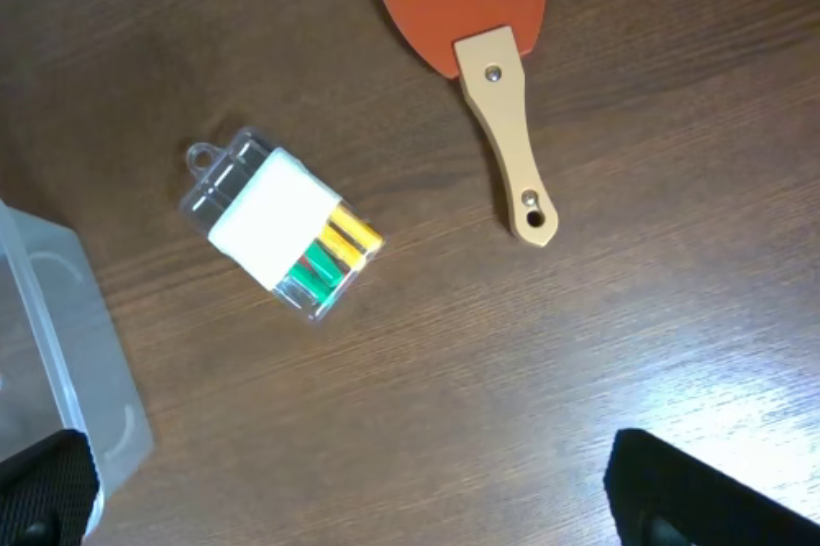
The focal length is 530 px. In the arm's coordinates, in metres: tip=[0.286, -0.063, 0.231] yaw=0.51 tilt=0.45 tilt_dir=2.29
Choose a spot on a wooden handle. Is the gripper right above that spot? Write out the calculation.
Wooden handle: at (489, 51)
Going straight down, the gripper lands at: (382, 323)
Offset right in the image ~ 0.063 m
Offset up in the image ~ 0.163 m
Image right, in the arm's axes = (cos(yaw), sin(yaw)) = (cos(0.51), sin(0.51)) = (0.873, 0.488)
Image up, in the arm's axes = (-sin(yaw), cos(yaw)) = (-0.488, 0.873)
Move = offset right * image right + offset up * image up = 0.063 * (0.873, 0.488) + 0.163 * (-0.488, 0.873) = (-0.025, 0.173) m
Target = tip + move = (0.286, -0.063) + (-0.025, 0.173) = (0.261, 0.110) m
Distance to move = sqrt((-0.025)**2 + 0.173**2) = 0.175 m
Lined up (within 0.02 m)? 0.175 >= 0.02, so no
